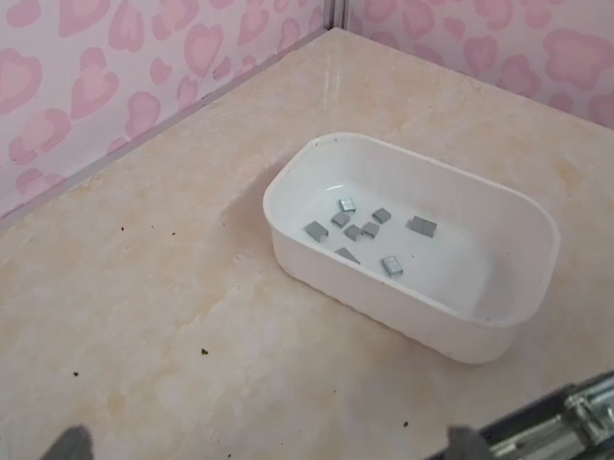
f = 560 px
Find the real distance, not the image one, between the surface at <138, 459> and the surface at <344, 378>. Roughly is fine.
about 166 mm
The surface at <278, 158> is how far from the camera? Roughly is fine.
about 663 mm
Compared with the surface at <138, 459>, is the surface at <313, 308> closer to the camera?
no
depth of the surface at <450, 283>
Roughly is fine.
about 545 mm
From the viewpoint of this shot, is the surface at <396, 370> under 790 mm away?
yes
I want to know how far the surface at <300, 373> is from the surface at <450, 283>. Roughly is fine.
about 166 mm
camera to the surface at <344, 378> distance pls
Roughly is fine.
about 477 mm
